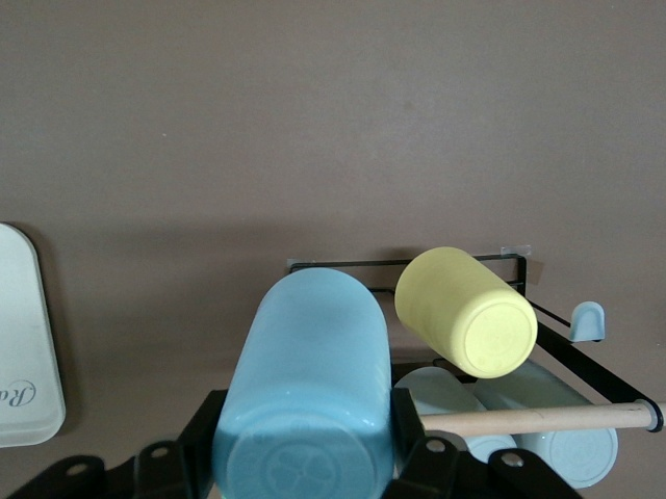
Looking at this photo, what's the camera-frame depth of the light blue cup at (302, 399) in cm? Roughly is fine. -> 12
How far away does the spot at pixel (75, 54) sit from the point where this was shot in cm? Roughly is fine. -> 34
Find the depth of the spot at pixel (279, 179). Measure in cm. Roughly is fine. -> 37
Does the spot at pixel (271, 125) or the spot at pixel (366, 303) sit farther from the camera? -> spot at pixel (271, 125)
